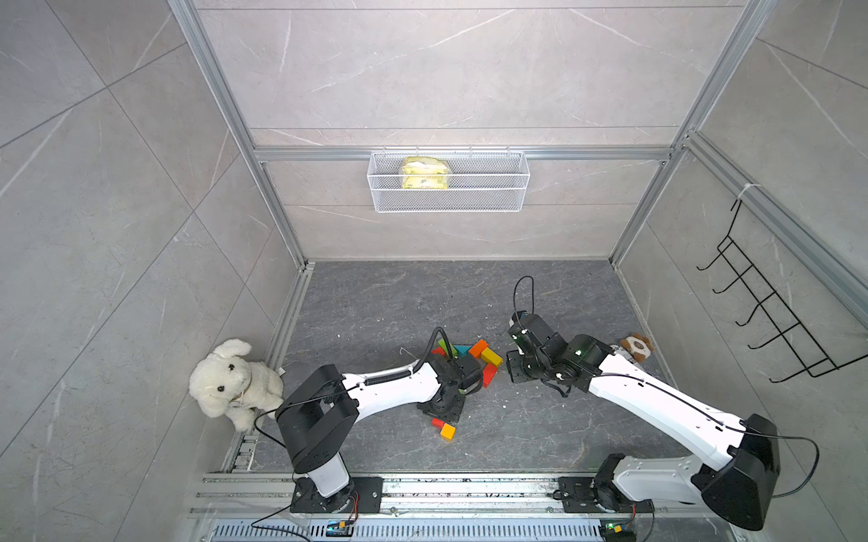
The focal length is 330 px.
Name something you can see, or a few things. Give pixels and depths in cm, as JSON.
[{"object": "aluminium base rail", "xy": [237, 507], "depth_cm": 73.6}]
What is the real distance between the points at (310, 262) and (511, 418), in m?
0.911
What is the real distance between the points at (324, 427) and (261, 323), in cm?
71.2
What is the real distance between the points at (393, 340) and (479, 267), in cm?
42.3
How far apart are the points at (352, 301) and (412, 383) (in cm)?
62.2
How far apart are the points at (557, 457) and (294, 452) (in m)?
0.634
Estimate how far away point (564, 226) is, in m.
1.162
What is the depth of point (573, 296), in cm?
113.3
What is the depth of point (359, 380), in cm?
49.5
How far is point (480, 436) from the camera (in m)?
0.837
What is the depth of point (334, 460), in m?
0.555
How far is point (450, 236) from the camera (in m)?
1.195
